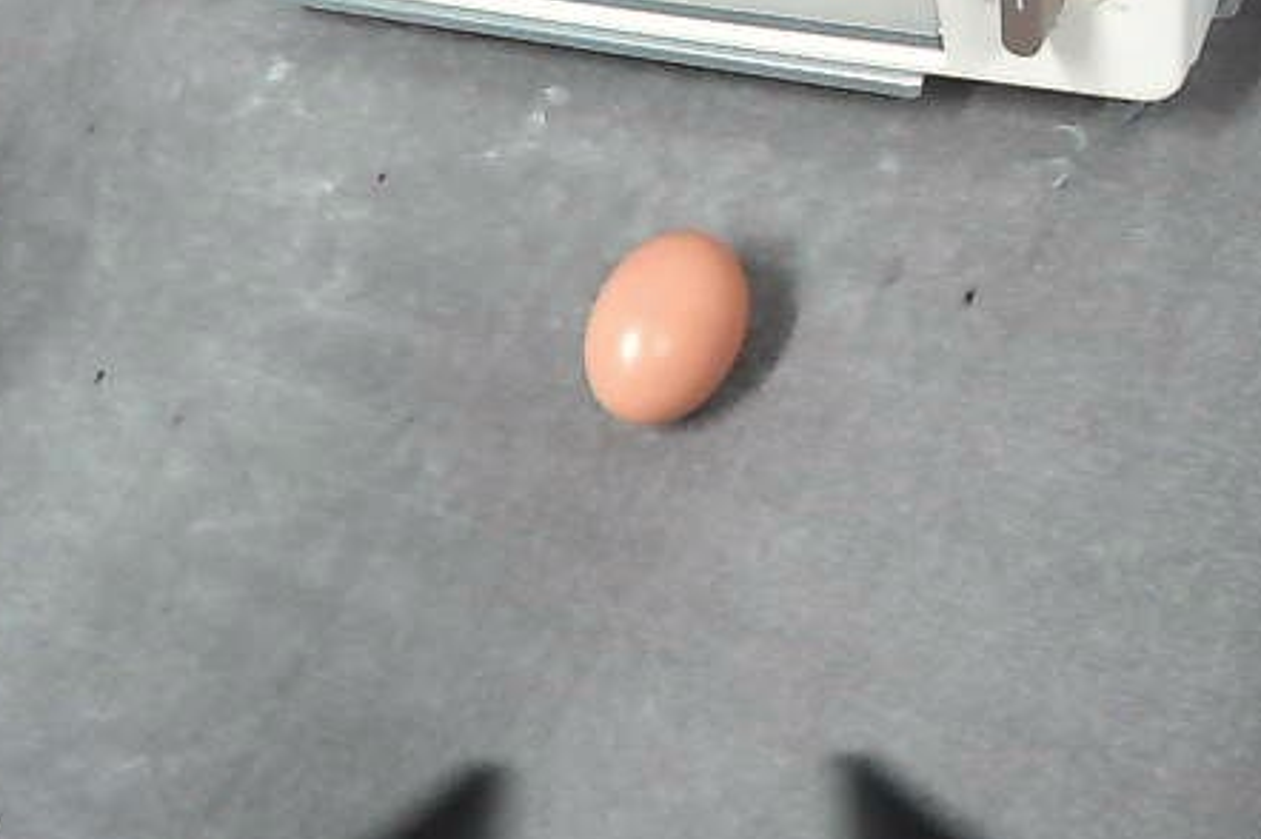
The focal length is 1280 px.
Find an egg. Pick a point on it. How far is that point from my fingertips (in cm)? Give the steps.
Where the fingertips would meet: pixel (674, 799), depth ≈ 12.3 cm
Egg: pixel (671, 315), depth ≈ 34.9 cm
Forward = object depth - fingertip depth = 34.9 - 12.3 = 22.6 cm
Right of the fingertips ≈ 0.1 cm
Down from the fingertips ≈ -7.7 cm
Total distance = √(forward² + right² + down²) = √(22.6² + 0.1² + (-7.7)²) = 23.9 cm
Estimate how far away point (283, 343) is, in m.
0.435
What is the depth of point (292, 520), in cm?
40.4
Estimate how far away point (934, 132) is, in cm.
39.0
